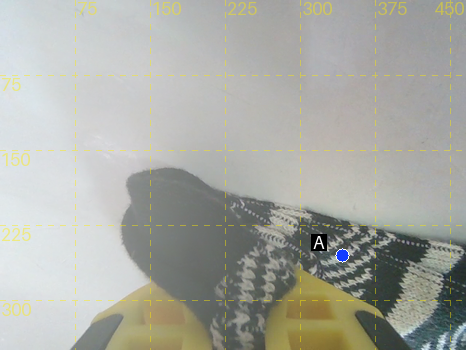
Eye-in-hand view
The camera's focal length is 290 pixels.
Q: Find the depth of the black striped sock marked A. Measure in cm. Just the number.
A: 9.2
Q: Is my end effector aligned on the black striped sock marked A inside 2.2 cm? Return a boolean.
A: false
